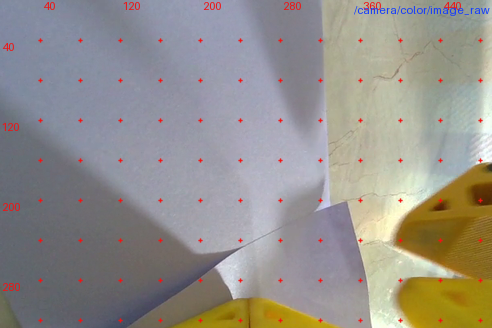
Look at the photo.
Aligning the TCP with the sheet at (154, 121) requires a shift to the left.
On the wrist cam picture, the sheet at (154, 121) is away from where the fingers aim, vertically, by 5.7 cm up.
